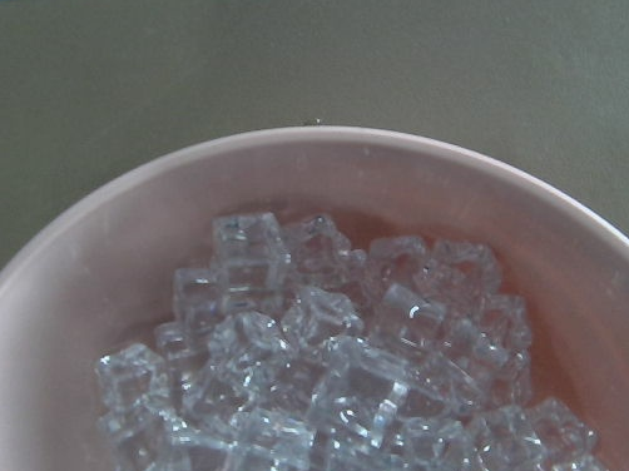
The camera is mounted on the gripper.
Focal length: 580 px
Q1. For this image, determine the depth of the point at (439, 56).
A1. 22.5 centimeters

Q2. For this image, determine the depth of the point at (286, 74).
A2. 23.1 centimeters

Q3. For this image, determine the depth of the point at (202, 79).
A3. 23.5 centimeters

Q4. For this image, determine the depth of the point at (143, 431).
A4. 19.3 centimeters

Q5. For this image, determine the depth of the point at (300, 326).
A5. 18.5 centimeters

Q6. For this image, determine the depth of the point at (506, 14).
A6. 22.2 centimeters

